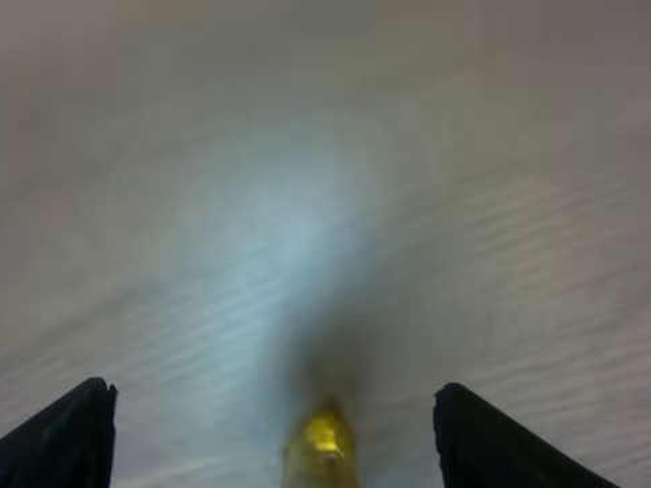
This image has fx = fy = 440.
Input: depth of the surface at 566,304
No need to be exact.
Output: 28cm
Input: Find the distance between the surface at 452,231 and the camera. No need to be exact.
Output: 28cm
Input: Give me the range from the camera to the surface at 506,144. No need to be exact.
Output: 29cm
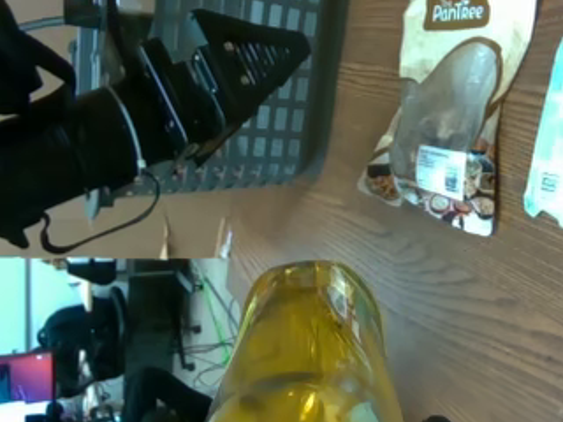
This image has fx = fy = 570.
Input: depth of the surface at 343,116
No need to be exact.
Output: 68cm
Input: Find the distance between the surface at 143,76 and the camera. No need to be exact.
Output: 35cm
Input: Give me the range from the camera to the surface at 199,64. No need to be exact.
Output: 33cm
